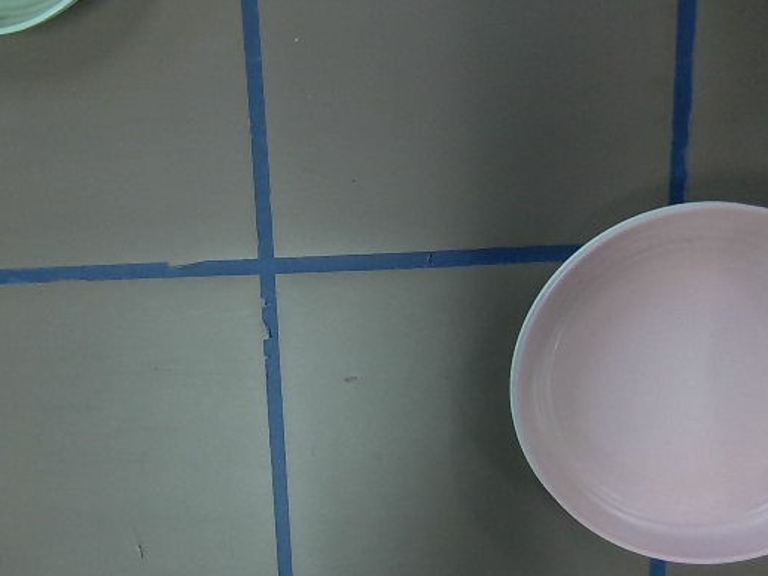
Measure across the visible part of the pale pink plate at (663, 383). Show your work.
Actual size ≈ 20.3 cm
Opposite edges: (663, 209), (663, 557)
Size in pixels = 557 − 209 = 348 px
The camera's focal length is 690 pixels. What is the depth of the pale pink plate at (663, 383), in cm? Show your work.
Depth = focal length × actual size ÷ size in pixels = 690 × 20.3 ÷ 348 = 40.2 cm
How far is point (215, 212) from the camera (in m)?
0.433
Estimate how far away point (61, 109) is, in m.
0.434
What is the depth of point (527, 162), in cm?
40.3
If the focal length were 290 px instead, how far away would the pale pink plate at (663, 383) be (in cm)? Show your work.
Depth = focal length × actual size ÷ size in pixels = 290 × 20.3 ÷ 348 = 16.9 cm
